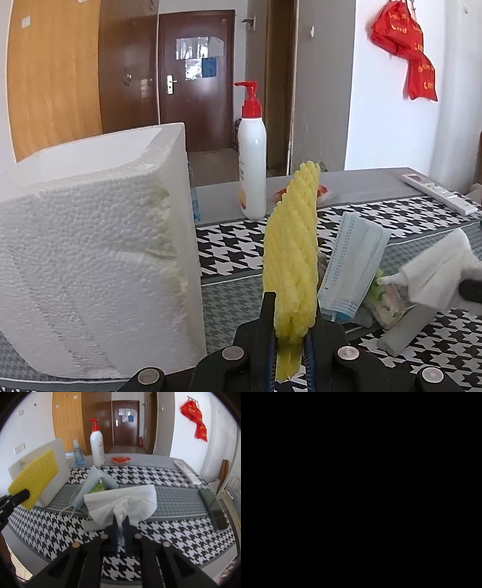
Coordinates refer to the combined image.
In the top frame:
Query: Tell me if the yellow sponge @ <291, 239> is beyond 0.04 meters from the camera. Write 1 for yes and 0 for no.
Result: 1
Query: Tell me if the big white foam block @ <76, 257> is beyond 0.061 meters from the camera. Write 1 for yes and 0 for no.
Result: 1
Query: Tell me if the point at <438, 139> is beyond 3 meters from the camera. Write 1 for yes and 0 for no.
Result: 0
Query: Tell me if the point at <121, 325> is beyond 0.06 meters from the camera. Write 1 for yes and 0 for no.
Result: 1
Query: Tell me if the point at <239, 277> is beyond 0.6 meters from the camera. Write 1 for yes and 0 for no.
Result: 0
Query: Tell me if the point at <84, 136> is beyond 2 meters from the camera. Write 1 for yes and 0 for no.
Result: 0
